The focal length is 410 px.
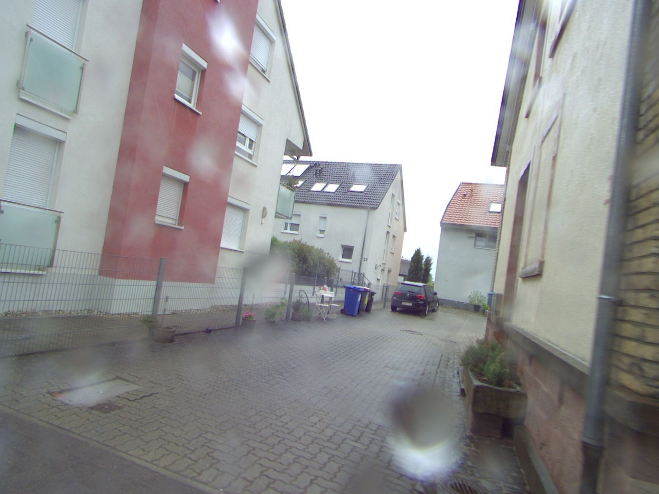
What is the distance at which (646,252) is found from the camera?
2137 millimetres

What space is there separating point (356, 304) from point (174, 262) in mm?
7173

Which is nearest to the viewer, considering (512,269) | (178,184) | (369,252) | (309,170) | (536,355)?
(536,355)

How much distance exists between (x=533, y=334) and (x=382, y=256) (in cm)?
2519

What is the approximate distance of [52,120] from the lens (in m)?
7.38

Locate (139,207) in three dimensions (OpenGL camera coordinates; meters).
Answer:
(-4.09, 0.82, -8.71)

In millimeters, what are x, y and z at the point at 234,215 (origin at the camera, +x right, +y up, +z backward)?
(-3043, 956, -13050)

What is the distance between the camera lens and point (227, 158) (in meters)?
11.3

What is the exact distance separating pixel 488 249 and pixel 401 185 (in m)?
8.45

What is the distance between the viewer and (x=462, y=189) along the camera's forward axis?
33.7 m

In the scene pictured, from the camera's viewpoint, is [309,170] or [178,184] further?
[309,170]

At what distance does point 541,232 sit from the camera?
5.25 metres

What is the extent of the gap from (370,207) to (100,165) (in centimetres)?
2001

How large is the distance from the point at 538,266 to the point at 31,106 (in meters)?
8.33

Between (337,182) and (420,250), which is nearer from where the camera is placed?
(337,182)

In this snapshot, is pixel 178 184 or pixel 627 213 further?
pixel 178 184

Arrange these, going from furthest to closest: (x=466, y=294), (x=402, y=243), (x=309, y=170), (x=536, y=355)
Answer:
(x=402, y=243)
(x=309, y=170)
(x=466, y=294)
(x=536, y=355)

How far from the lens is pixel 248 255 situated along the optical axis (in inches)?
540

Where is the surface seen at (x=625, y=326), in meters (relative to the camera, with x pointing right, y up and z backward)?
(1.58, -0.41, -2.18)

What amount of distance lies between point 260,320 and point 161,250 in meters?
2.82

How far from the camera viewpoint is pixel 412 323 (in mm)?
16286

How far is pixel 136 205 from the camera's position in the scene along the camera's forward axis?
8660mm

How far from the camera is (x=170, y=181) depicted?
31.7 feet
